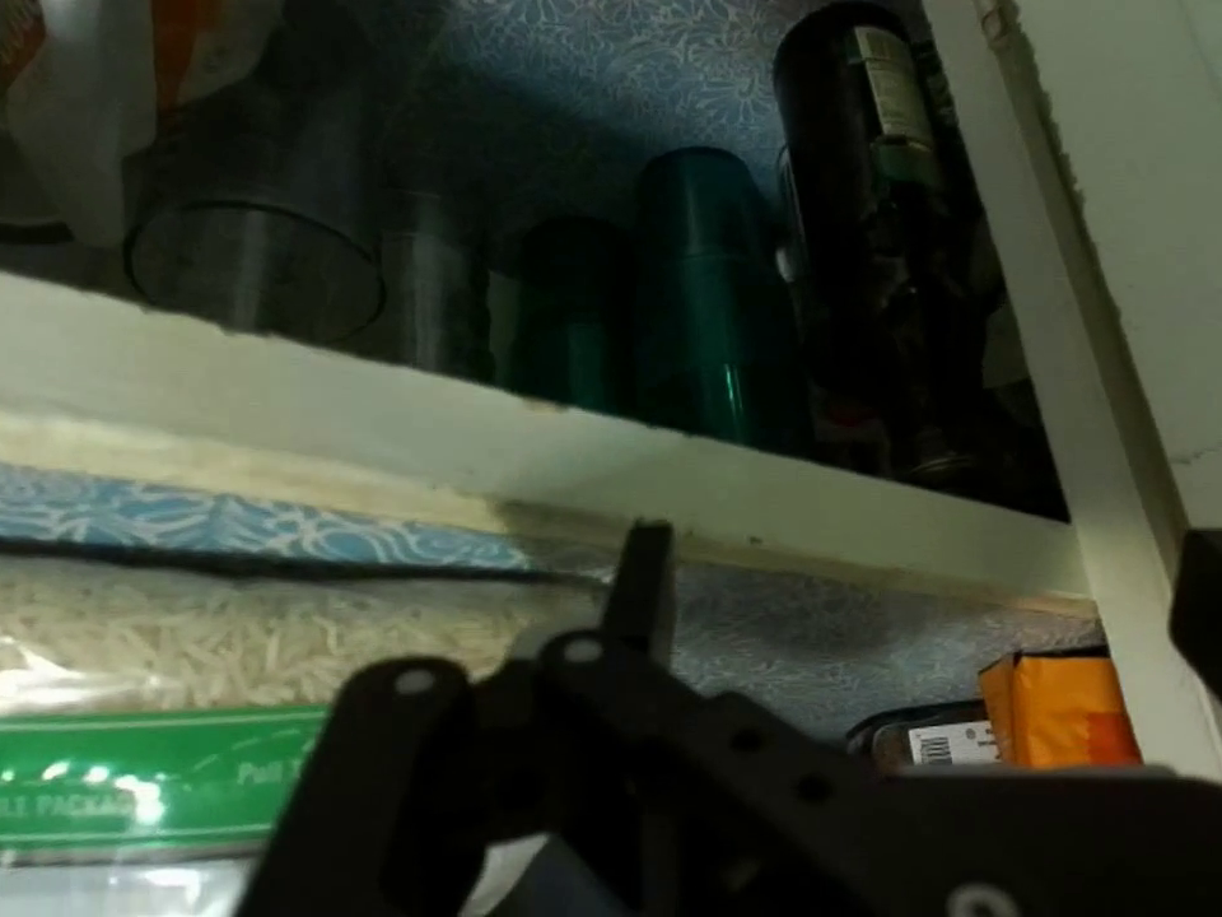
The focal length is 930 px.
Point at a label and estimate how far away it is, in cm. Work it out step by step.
Location: (112, 781)
Endpoints: (122, 715), (126, 847)
Span in pixels = sqrt((126 - 122)^2 + (847 - 715)^2) = 132 px
True span ≈ 1.9 cm
Depth = focal length * true span / span in pixels = 930 * 1.9 / 132 = 13.4 cm
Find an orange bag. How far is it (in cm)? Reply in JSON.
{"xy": [1052, 696], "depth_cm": 30.1}
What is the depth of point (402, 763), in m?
0.093
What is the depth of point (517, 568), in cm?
17.5
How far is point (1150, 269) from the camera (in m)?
0.241
